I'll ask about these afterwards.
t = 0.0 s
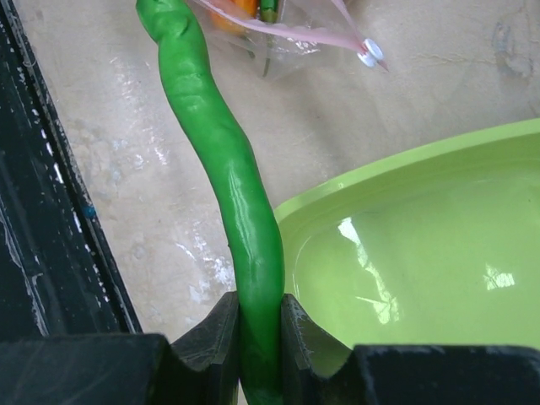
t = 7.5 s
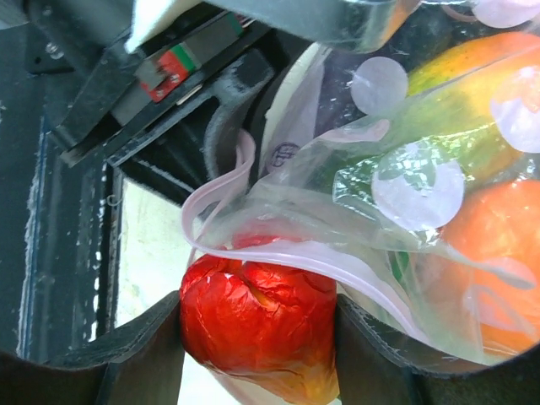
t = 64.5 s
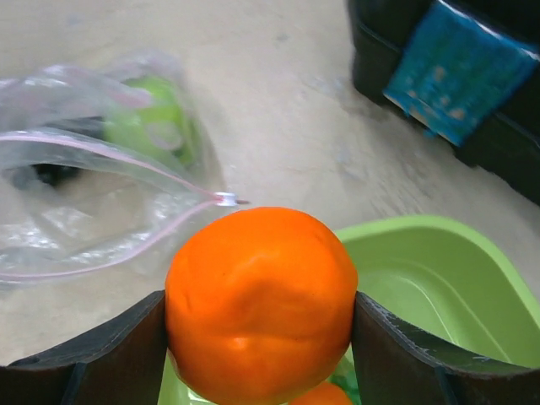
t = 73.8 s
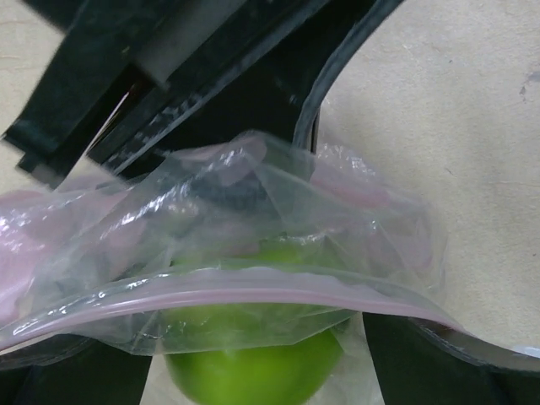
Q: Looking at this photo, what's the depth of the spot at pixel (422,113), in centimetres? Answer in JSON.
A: {"answer_cm": 18.9}
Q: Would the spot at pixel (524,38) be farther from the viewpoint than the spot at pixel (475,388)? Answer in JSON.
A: {"answer": true}
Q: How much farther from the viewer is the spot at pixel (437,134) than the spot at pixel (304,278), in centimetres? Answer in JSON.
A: {"answer_cm": 9.3}
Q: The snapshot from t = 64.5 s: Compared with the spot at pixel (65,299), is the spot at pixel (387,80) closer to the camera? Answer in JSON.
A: {"answer": true}
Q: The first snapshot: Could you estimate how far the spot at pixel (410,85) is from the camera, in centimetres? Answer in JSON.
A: {"answer_cm": 28.7}
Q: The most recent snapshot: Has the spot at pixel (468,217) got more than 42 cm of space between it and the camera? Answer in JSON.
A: {"answer": false}
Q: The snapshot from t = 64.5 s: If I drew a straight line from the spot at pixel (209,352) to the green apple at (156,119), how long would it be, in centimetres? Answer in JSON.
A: {"answer_cm": 20.5}
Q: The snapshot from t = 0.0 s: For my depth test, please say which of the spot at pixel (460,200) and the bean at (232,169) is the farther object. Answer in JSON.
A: {"answer": "spot at pixel (460,200)"}
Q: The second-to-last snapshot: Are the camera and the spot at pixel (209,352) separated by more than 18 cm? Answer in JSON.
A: {"answer": false}
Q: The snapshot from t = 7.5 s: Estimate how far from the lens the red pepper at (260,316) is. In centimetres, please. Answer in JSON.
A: {"answer_cm": 10.7}
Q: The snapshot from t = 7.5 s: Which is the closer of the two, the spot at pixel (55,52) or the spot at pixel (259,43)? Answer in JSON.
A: {"answer": "spot at pixel (259,43)"}
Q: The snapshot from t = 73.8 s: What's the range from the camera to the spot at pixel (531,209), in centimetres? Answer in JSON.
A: {"answer_cm": 17.6}
